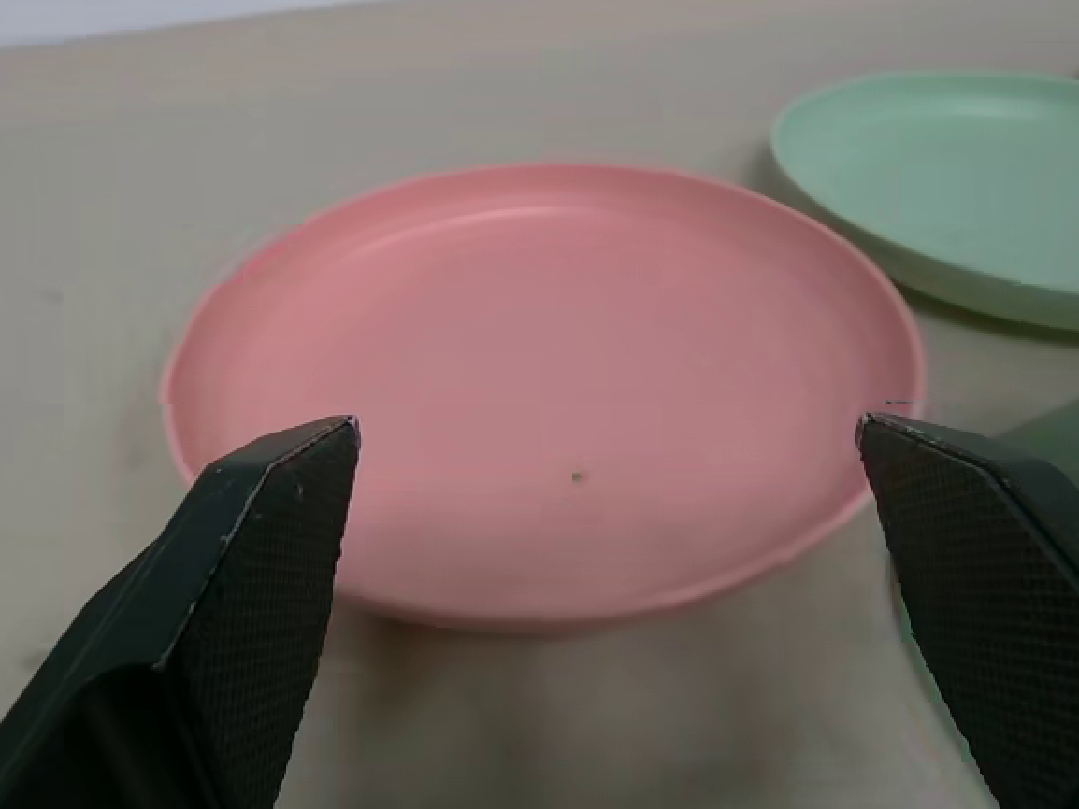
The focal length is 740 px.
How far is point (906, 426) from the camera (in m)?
0.092
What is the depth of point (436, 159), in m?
0.328
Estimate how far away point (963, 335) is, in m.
0.218
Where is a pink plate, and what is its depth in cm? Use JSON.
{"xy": [545, 374], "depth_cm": 20.8}
